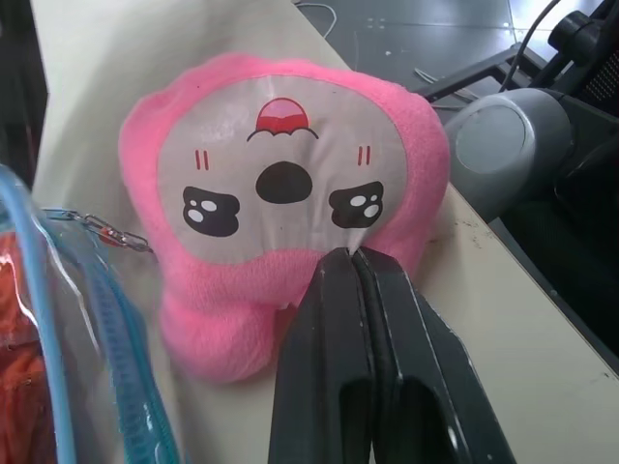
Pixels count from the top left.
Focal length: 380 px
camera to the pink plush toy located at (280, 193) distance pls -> approximately 3.9 in
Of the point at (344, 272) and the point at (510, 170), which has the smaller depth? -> the point at (344, 272)
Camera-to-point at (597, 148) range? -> approximately 10.7 in
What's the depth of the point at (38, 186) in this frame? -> approximately 7.1 in
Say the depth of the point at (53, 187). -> approximately 7.1 in
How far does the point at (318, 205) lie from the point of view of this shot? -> approximately 3.9 in
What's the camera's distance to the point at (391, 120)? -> approximately 4.0 in
